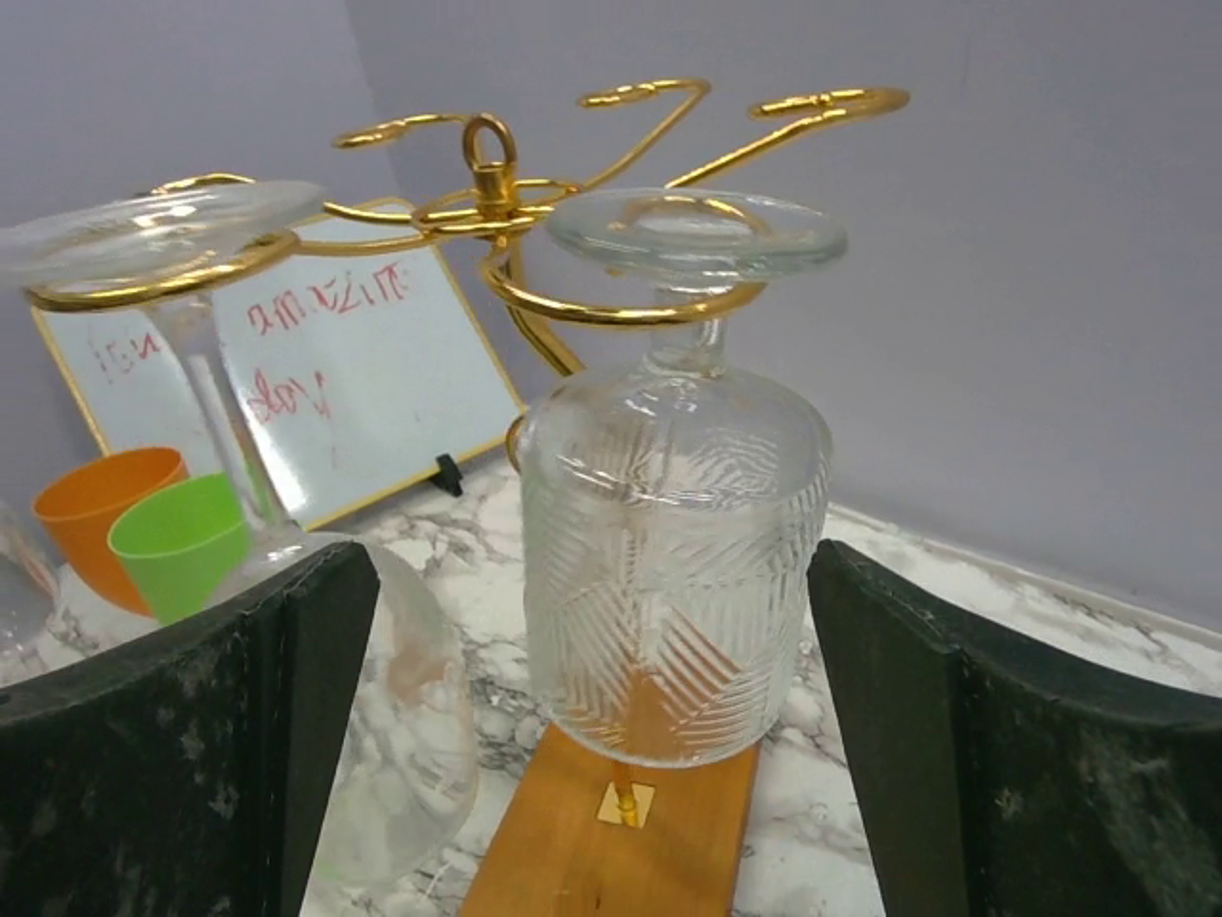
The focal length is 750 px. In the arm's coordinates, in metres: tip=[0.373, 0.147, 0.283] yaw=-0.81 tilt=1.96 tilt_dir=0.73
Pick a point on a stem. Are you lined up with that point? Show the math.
Stem: at (184, 323)
Spot straight below the gripper: (595, 618)
Offset right in the picture ~ -0.077 m
Offset up in the picture ~ 0.022 m
Picture right, in the arm's axes = (cos(yaw), sin(yaw)) = (cos(-0.81), sin(-0.81)) = (0.689, -0.724)
Picture up, in the arm's axes = (-sin(yaw), cos(yaw)) = (0.724, 0.689)
Move = offset right * picture right + offset up * picture up = -0.077 * (0.689, -0.724) + 0.022 * (0.724, 0.689) = (-0.037, 0.071) m
Target = tip + move = (0.373, 0.147) + (-0.037, 0.071) = (0.336, 0.218) m
Length of the move = sqrt((-0.037)**2 + 0.071**2) = 0.080 m
Lined up (within 0.02 m)? 0.080 >= 0.02, so no
